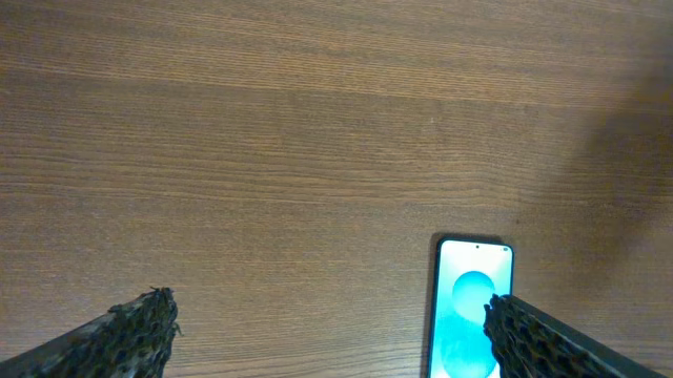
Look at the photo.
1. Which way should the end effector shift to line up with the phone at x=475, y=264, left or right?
right
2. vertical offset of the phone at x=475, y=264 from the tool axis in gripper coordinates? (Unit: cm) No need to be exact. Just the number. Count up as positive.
-13
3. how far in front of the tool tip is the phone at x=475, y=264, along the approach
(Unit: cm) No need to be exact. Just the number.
19
